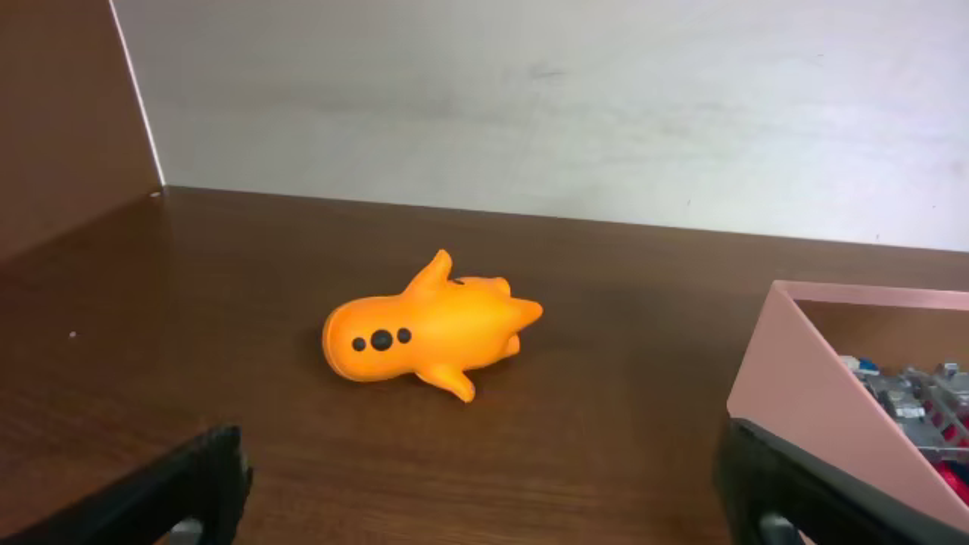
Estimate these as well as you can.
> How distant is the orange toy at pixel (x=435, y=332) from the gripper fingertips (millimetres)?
230mm
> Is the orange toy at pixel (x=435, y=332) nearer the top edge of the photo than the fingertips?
yes
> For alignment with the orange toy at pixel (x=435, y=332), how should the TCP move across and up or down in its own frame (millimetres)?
left: 33mm and down: 104mm
